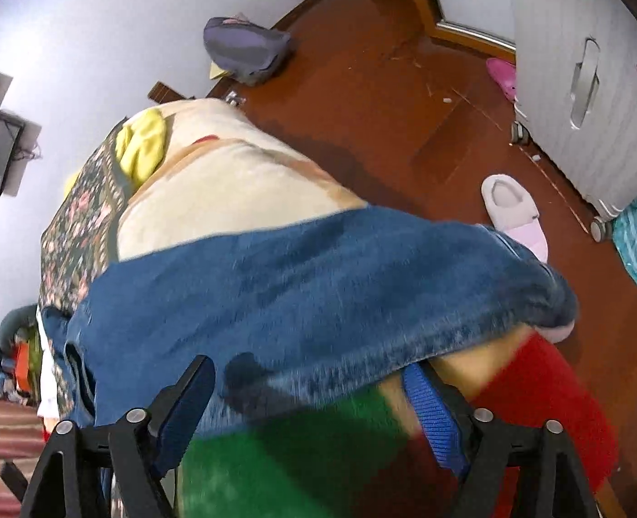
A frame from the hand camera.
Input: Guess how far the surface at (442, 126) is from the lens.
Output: 70.4cm
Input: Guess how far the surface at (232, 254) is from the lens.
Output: 15.5cm
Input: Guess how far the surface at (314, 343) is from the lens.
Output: 11.6cm
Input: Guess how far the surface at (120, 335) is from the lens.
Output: 16.8cm
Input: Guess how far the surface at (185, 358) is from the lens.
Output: 13.6cm
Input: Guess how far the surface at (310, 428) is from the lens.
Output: 10.2cm
